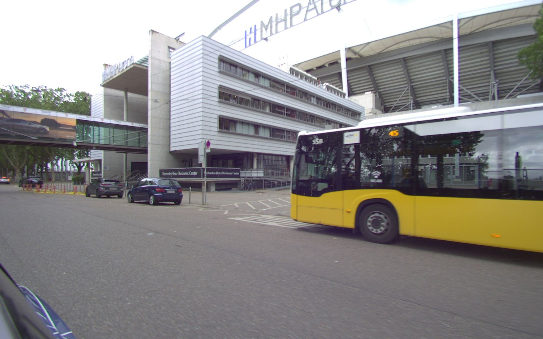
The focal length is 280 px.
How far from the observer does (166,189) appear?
630 inches

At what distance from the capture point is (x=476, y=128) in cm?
550

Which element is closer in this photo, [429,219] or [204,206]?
[429,219]

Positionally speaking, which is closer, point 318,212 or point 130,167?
point 318,212

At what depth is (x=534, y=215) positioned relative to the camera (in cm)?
484

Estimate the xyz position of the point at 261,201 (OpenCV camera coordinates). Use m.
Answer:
(-0.37, 2.06, 17.85)

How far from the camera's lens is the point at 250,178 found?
95.6ft

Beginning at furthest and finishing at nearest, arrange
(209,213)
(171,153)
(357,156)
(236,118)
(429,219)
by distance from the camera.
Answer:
1. (171,153)
2. (236,118)
3. (209,213)
4. (357,156)
5. (429,219)

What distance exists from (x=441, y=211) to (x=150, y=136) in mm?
30619

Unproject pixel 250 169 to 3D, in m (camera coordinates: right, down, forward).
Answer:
(-2.14, 0.09, 35.51)

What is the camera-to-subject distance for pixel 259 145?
32.4 meters

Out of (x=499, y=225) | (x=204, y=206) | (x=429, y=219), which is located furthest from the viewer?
(x=204, y=206)

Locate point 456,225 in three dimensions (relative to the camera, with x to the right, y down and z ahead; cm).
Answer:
(373, 109, 558)

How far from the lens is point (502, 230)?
16.8 ft

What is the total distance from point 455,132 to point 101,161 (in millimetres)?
50070

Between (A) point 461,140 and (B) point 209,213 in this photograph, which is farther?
(B) point 209,213

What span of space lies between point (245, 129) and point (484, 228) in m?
27.1

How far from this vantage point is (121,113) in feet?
140

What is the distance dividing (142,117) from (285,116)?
79.7ft

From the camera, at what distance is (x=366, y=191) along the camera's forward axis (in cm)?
689

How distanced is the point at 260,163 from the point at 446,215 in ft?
97.5

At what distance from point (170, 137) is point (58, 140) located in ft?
37.3

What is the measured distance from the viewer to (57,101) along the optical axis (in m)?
66.7
